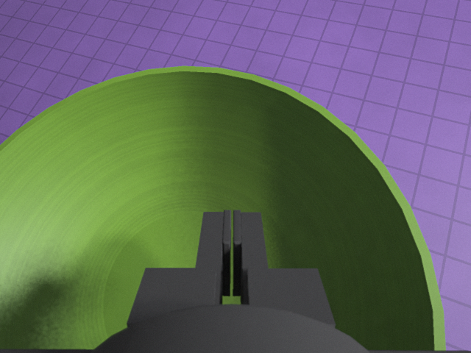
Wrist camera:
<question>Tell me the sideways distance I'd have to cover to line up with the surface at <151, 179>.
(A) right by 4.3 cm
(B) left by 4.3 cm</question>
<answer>B</answer>
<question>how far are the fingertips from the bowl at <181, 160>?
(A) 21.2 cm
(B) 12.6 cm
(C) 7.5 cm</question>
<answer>C</answer>
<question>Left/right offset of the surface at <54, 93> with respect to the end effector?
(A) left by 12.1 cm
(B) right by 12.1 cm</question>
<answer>A</answer>
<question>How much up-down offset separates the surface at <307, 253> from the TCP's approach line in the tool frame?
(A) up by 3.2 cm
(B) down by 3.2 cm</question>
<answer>B</answer>
